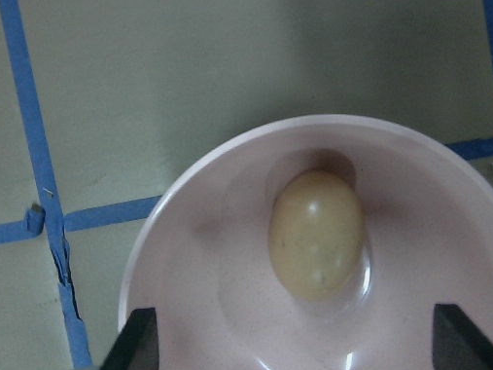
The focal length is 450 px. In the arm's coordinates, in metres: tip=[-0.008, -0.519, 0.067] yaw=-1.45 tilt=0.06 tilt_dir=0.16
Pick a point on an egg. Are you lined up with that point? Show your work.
Egg: pixel (317, 232)
Spot straight below the gripper: (285, 284)
Gap right in the image ≈ 0.014 m
Gap up in the image ≈ 0.023 m
Image right, in the arm's axes = (cos(yaw), sin(yaw)) = (cos(-1.45), sin(-1.45)) = (0.121, -0.993)
Image up, in the arm's axes = (-sin(yaw), cos(yaw)) = (0.993, 0.121)
Move = gap right * image right + gap up * image up = 0.014 * (0.121, -0.993) + 0.023 * (0.993, 0.121) = (0.025, -0.011) m
Target = tip + move = (-0.008, -0.519) + (0.025, -0.011) = (0.017, -0.530) m
Distance to move = sqrt(0.025^2 + (-0.011)^2) = 0.027 m
Lined up (within 0.02 m)? 0.027 >= 0.02, so no
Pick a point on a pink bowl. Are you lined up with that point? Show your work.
Pink bowl: pixel (446, 244)
Spot straight below the gripper: (285, 284)
Gap right in the image ≈ 0.068 m
Gap up in the image ≈ 0.018 m
Image right, in the arm's axes = (cos(yaw), sin(yaw)) = (cos(-1.45), sin(-1.45)) = (0.121, -0.993)
Image up, in the arm's axes = (-sin(yaw), cos(yaw)) = (0.993, 0.121)
Move = gap right * image right + gap up * image up = 0.068 * (0.121, -0.993) + 0.018 * (0.993, 0.121) = (0.026, -0.065) m
Target = tip + move = (-0.008, -0.519) + (0.026, -0.065) = (0.018, -0.584) m
Distance to move = sqrt(0.026^2 + (-0.065)^2) = 0.070 m
Lined up (within 0.02 m)? 0.070 >= 0.02, so no
